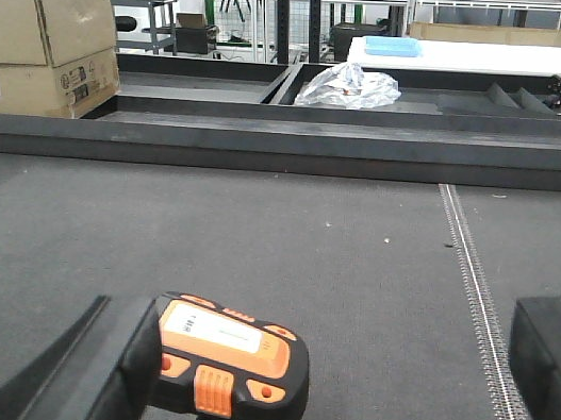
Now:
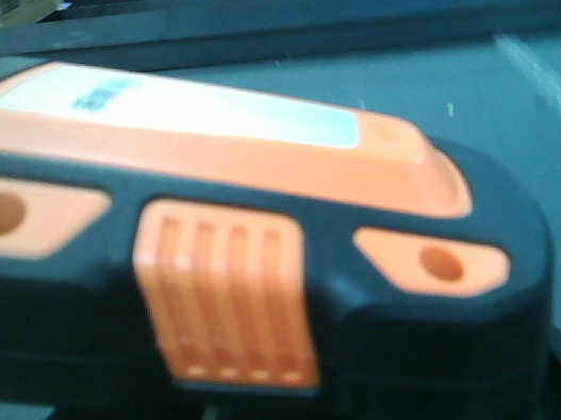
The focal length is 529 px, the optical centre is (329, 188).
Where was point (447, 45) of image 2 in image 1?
[404, 183]
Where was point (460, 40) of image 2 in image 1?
[415, 181]
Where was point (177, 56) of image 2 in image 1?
[203, 160]
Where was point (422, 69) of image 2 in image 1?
[379, 202]
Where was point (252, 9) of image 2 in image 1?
[264, 136]
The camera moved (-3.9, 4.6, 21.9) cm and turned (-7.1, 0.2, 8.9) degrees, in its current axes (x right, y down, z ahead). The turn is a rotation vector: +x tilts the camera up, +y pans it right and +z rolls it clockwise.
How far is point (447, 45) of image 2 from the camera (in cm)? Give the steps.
In image 1: (404, 183)
Lens distortion: small
With the camera's turn undone = (404, 183) rotated by (7.1, -0.2, -8.9) degrees = (396, 106)
Disparity in y = 106 - 45 = 61 px
Pixels from centre = 106 - 188 = -82 px
Depth = (focal length * move down - pixels from centre * move ahead) / disparity = (529 * 4.6 - (-82) * 21.9) / 61 = (2433.4 - (-1795.8)) / 61 = 4229.2 / 61 = 69.3 cm
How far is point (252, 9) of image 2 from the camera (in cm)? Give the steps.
In image 1: (264, 136)
Lens distortion: small
With the camera's turn undone = (264, 136) rotated by (7.1, -0.2, -8.9) degrees = (248, 80)
Disparity in y = 80 - 9 = 71 px
Pixels from centre = 80 - 188 = -108 px
Depth = (focal length * move down - pixels from centre * move ahead) / disparity = (529 * 4.6 - (-108) * 21.9) / 71 = (2433.4 - (-2365.2)) / 71 = 4798.6 / 71 = 67.6 cm
